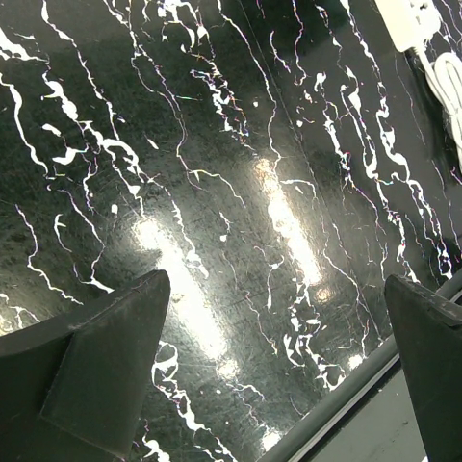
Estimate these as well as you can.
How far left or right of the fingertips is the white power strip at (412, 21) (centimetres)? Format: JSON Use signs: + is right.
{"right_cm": 14.2}
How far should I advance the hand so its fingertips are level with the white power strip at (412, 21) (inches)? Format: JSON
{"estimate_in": 14.2}
